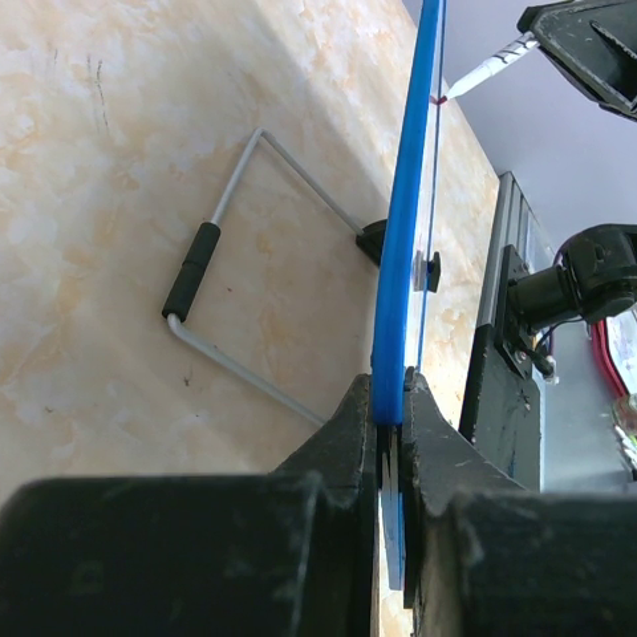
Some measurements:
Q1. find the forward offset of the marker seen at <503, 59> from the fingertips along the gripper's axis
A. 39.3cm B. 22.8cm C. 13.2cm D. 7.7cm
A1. B

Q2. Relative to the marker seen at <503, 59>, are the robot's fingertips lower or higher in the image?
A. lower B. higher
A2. A

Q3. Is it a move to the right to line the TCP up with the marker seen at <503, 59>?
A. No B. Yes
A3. B

